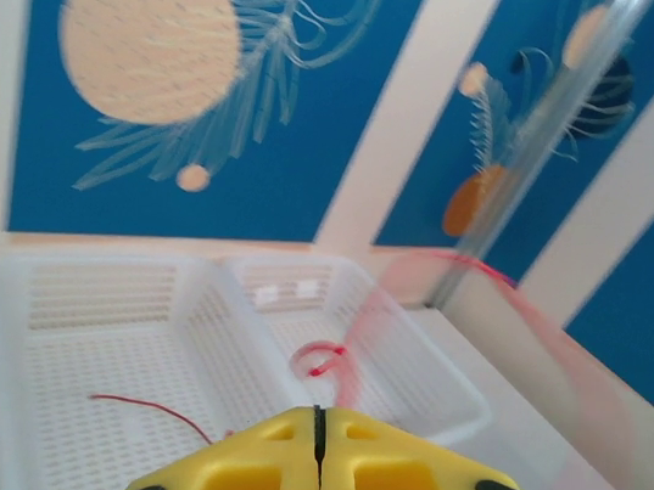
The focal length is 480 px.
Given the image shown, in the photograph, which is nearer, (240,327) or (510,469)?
(240,327)

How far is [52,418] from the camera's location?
0.464 meters

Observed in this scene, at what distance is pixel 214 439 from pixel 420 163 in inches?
20.24

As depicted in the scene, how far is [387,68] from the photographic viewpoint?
0.633m

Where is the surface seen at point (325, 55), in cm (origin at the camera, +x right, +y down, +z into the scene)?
(-0.2, -22.5, 57.2)

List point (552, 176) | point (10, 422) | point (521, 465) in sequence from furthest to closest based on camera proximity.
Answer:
point (552, 176)
point (521, 465)
point (10, 422)

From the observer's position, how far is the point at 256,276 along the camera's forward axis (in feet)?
2.297

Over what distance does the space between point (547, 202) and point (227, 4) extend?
677 millimetres

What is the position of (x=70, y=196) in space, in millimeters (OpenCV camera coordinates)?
(-276, -52, 505)

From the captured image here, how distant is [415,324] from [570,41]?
53.6 centimetres

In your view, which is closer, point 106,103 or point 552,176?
point 106,103

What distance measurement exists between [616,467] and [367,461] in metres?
0.917

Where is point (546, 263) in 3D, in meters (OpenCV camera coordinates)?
(0.404, 0.034, 0.891)

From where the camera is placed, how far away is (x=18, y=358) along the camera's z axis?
498 millimetres

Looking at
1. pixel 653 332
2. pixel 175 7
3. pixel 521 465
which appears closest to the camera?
pixel 175 7

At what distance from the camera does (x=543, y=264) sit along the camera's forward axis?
89.5 centimetres

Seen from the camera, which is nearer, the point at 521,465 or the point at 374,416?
the point at 374,416

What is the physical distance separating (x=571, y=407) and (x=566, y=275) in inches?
9.20

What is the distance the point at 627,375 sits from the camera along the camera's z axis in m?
0.780

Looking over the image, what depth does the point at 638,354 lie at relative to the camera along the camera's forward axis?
30.30 inches

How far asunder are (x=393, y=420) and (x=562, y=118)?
1.983 feet

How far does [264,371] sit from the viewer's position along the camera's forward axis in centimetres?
51.7

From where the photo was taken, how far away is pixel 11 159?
1.488ft
